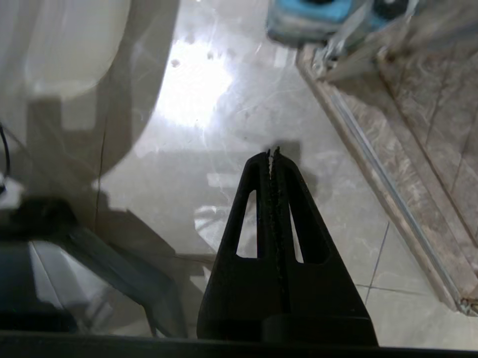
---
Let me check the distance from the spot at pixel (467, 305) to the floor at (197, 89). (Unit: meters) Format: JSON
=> {"estimate_m": 0.698}
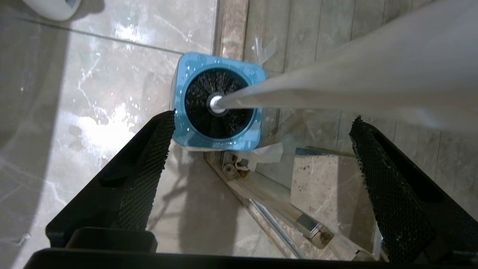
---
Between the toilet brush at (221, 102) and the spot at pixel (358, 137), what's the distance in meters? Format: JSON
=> {"estimate_m": 0.163}
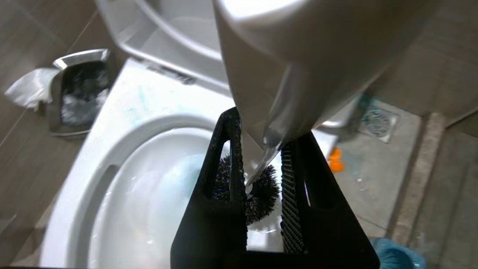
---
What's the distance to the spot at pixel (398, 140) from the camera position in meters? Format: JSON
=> {"estimate_m": 0.879}
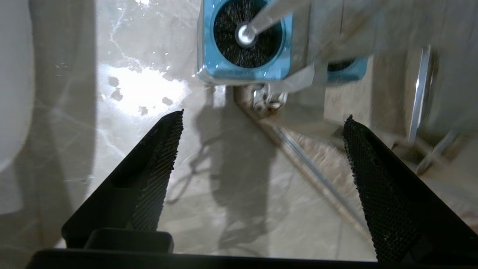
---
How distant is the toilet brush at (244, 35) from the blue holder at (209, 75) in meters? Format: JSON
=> {"estimate_m": 0.060}
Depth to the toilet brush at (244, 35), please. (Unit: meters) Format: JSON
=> {"estimate_m": 0.268}
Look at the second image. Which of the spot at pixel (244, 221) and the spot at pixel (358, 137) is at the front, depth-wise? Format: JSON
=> {"estimate": "spot at pixel (358, 137)"}
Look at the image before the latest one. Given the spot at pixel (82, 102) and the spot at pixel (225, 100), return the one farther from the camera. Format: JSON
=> {"estimate": "spot at pixel (82, 102)"}
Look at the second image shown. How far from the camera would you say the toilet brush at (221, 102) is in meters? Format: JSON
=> {"estimate_m": 0.255}
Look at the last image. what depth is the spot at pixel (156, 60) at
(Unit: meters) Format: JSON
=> {"estimate_m": 0.406}
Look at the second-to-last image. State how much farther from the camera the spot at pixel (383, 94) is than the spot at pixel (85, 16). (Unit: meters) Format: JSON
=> {"estimate_m": 0.133}
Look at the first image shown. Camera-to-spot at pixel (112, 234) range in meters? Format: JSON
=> {"estimate_m": 0.648}
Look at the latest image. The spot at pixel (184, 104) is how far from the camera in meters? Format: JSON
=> {"estimate_m": 0.430}
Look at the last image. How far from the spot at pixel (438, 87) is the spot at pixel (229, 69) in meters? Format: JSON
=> {"estimate_m": 0.191}
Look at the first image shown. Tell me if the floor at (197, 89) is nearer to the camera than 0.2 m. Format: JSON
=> {"estimate": false}
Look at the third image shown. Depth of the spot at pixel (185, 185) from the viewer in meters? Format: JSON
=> {"estimate_m": 0.650}
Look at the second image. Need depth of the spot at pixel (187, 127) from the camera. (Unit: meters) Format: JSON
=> {"estimate_m": 0.258}
